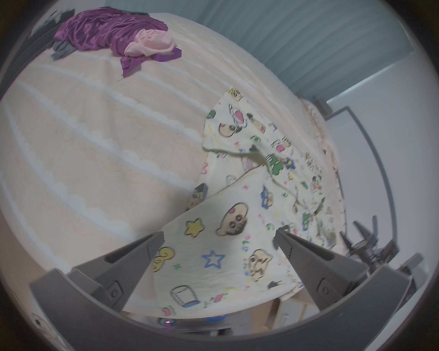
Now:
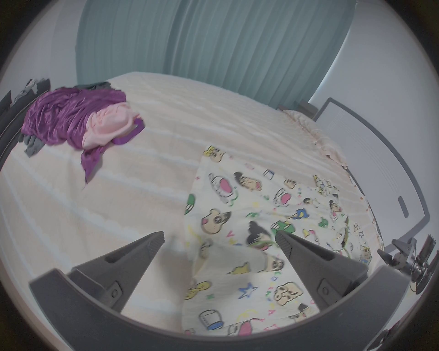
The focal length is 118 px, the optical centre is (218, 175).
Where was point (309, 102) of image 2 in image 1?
[326, 102]
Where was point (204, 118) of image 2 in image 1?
[231, 70]
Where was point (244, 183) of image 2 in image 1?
[253, 122]
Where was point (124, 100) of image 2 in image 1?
[166, 30]
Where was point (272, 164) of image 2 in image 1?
[277, 124]
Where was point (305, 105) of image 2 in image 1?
[322, 103]
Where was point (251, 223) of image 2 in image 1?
[253, 145]
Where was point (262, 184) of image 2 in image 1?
[266, 129]
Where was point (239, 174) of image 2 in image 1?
[250, 115]
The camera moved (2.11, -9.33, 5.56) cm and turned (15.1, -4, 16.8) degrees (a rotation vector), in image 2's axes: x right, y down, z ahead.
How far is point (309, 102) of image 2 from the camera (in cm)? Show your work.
Same point in image 1: (326, 102)
Lens distortion: too large to triangulate
Depth by eye ≈ 117.7 cm
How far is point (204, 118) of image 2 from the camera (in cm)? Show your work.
Same point in image 1: (231, 70)
Lens distortion: too large to triangulate
Depth by eye ≈ 36.5 cm
